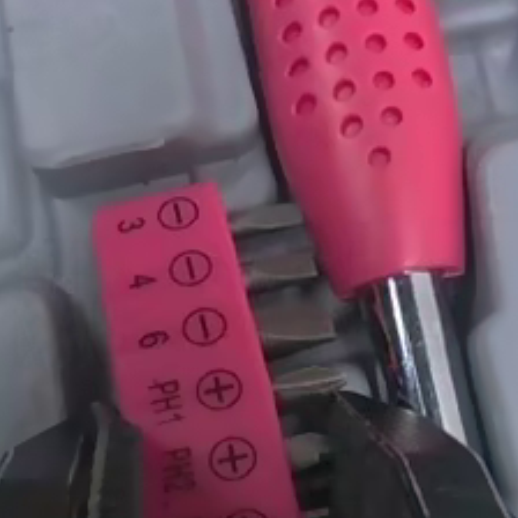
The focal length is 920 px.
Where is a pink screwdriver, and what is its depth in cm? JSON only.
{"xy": [334, 33], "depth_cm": 10.5}
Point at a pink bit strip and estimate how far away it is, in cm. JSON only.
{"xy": [174, 308], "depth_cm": 10.3}
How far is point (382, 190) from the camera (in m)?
0.101
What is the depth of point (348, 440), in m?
0.092
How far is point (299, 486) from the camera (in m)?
0.100
